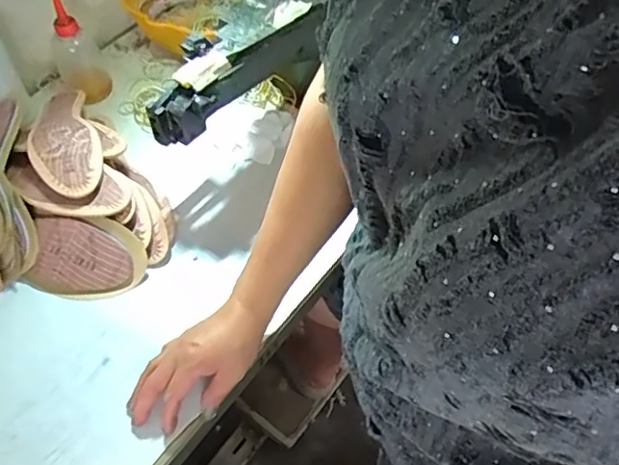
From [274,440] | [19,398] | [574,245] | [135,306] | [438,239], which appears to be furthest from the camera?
[274,440]

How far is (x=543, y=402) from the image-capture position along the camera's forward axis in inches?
6.81

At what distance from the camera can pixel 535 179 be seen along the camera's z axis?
0.578ft

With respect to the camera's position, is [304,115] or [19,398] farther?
[19,398]

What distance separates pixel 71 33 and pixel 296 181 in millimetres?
435

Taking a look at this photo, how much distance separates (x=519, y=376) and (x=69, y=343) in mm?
543

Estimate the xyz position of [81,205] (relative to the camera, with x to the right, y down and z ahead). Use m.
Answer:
(-0.255, -0.030, 0.610)

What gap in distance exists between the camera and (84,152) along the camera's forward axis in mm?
635

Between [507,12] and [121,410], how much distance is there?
522mm

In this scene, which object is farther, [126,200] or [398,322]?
[126,200]

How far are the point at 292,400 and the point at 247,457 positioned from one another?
162 millimetres

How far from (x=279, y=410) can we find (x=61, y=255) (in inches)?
30.35

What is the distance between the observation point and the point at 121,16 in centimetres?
87.4

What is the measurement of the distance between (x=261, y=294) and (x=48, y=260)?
0.264 meters

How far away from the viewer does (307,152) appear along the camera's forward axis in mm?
499

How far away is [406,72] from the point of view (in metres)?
0.237

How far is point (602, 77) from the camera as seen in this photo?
157mm

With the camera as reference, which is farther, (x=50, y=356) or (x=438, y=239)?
(x=50, y=356)

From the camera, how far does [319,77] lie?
481 millimetres

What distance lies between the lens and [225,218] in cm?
70.1

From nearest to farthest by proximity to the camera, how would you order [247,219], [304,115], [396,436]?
[396,436]
[304,115]
[247,219]

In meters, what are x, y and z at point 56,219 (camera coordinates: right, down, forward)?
(-0.285, -0.014, 0.612)

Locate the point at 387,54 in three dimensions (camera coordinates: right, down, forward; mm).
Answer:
(35, -81, 254)
